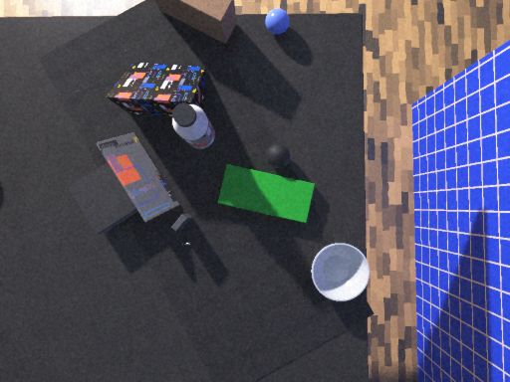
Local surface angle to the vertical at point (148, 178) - 42°
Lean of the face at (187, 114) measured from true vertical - 89°
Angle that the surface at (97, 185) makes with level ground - 0°
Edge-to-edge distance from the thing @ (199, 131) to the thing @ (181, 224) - 11.1 cm
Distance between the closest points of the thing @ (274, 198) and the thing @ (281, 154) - 1.1 cm
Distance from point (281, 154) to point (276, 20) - 21.9 cm
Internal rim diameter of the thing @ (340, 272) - 8.7 cm
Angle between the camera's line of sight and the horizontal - 88°
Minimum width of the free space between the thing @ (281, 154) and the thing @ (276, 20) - 18.6 cm
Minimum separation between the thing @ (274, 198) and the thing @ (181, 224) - 5.0 cm
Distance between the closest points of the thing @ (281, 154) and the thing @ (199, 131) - 9.2 cm
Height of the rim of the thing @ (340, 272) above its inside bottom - 3.4 cm
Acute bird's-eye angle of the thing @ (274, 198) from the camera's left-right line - 13°
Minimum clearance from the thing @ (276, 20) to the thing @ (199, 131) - 18.2 cm
